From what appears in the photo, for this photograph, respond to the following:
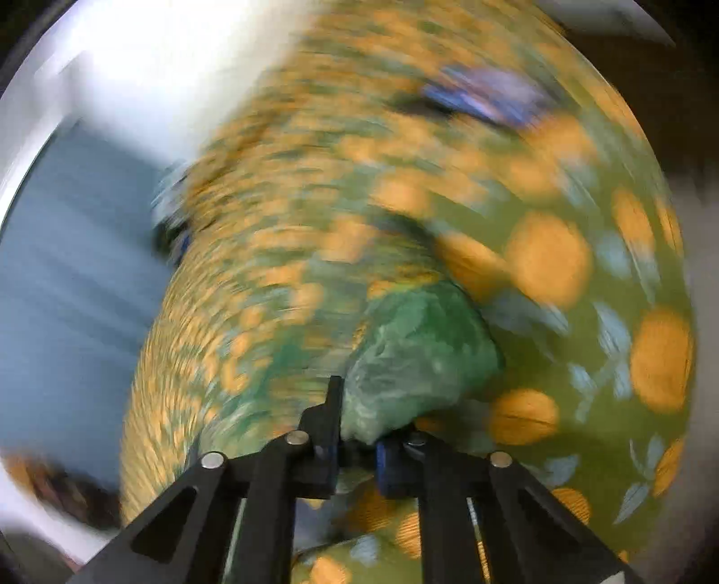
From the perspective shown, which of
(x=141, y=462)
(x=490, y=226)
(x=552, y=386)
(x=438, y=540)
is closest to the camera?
(x=438, y=540)

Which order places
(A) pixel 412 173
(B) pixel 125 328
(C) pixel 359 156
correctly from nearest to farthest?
(A) pixel 412 173 → (C) pixel 359 156 → (B) pixel 125 328

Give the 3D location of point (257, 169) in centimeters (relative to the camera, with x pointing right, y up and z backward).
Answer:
(-24.4, 35.8, -60.6)

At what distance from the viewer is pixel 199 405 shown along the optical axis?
13.74 inches

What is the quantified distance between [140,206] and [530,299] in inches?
103.98

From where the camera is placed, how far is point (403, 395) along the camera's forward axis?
8.1cm

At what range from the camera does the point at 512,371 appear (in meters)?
0.097

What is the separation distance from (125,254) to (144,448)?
5.603 feet

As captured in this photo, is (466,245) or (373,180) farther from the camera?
(373,180)

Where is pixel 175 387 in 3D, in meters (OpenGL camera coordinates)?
(-0.406, -0.175, -0.515)

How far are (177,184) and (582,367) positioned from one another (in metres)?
2.409

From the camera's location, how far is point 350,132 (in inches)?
11.91

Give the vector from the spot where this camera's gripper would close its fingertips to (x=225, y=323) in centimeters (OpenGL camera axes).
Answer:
(-18.6, 1.7, -23.8)

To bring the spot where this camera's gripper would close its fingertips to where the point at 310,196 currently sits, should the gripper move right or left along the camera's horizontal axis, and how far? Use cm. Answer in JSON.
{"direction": "left", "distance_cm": 5.3}

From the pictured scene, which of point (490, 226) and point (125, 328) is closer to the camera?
point (490, 226)

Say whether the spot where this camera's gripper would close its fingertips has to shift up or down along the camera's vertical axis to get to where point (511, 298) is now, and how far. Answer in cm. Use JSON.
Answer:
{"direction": "up", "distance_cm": 4.2}

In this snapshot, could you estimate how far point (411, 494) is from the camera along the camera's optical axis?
66 mm

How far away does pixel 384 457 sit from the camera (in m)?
0.075

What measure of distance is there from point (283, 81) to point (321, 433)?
0.729 m

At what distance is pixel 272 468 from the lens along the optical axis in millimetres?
63

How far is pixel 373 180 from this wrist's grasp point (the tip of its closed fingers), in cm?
17.6

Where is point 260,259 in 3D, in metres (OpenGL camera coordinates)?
(-0.126, 0.068, -0.354)

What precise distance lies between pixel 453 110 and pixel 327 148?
0.207 metres

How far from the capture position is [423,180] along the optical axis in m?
0.176

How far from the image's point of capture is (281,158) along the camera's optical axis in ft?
1.623

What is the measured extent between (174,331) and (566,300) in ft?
3.033

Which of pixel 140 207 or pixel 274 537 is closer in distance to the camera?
pixel 274 537
